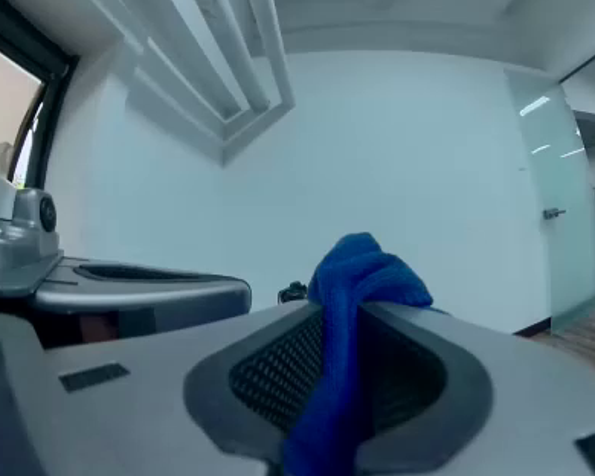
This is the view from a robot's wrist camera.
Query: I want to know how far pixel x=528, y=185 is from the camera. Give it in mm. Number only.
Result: 1237
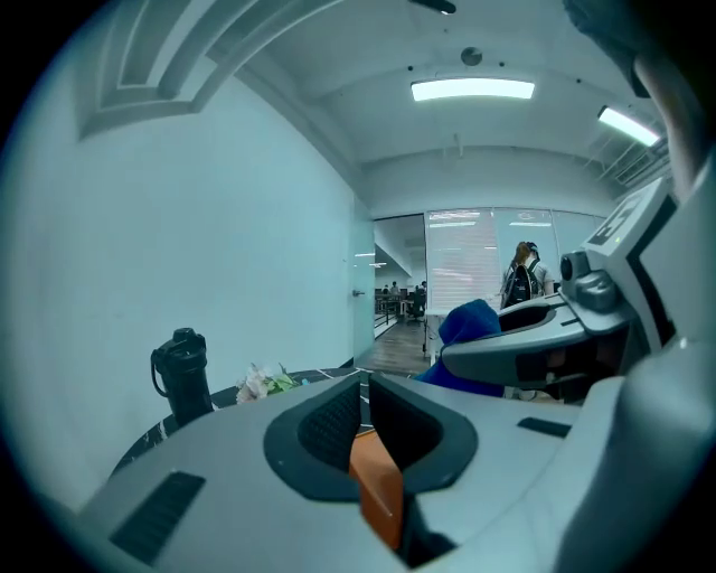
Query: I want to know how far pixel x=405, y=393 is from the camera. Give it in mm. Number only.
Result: 81
